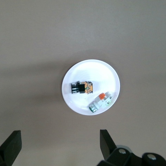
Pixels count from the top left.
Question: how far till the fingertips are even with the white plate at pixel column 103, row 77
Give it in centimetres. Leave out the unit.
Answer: 27.2

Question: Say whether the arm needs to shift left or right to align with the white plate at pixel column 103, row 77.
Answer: right

